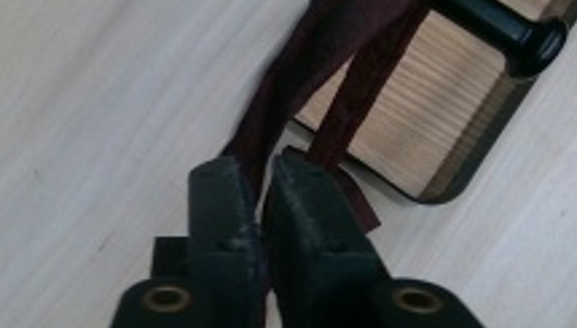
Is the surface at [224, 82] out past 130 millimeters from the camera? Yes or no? Yes
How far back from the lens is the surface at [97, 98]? 29.9 centimeters
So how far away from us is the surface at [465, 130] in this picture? 30.2 centimeters
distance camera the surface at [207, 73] 30.5 centimeters
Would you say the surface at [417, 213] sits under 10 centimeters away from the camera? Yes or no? No
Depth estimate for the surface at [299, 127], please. 28.3 centimeters
